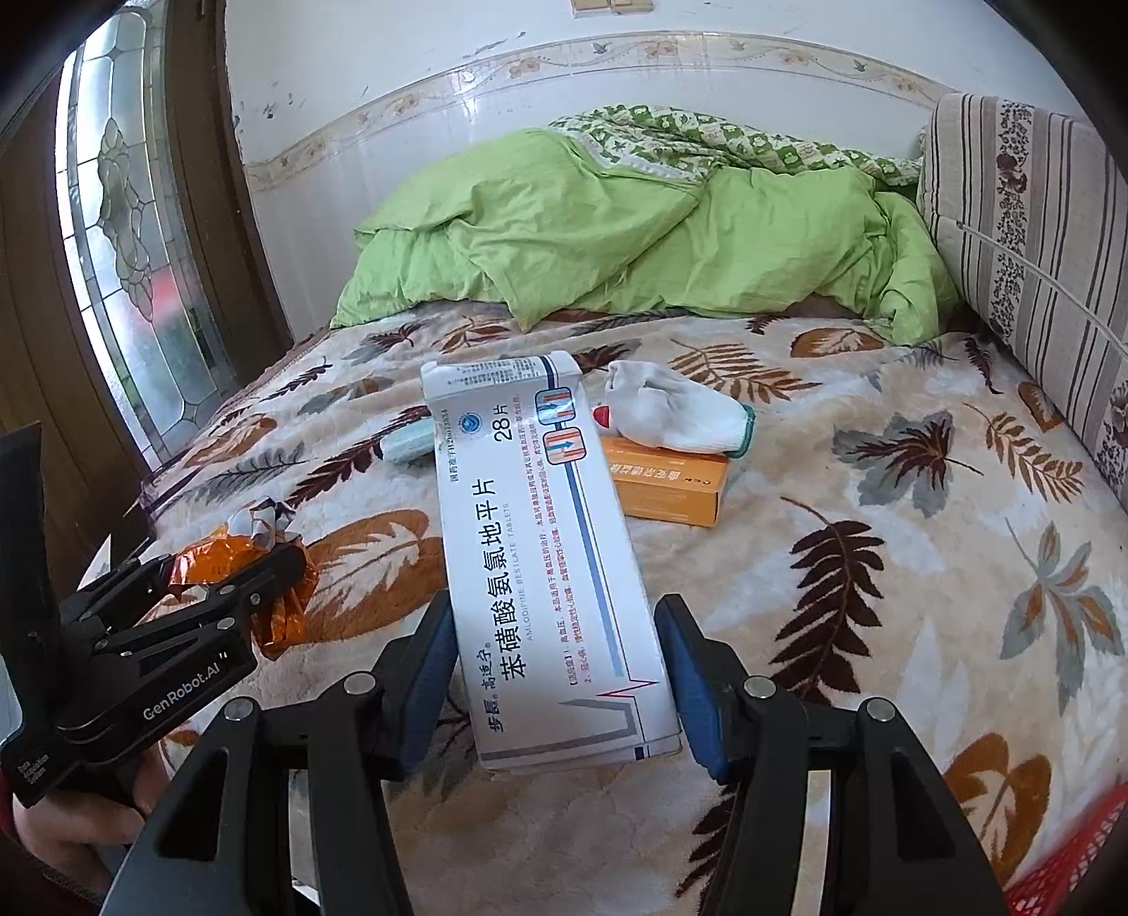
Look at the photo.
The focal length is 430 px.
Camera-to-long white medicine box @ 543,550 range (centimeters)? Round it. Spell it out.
Eleven centimetres.
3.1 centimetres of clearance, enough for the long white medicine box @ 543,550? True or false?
False.
